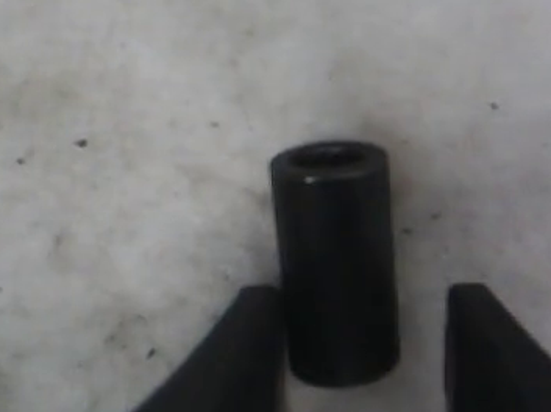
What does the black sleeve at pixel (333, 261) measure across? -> roughly 1.7 cm
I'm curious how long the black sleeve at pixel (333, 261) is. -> roughly 3.7 cm
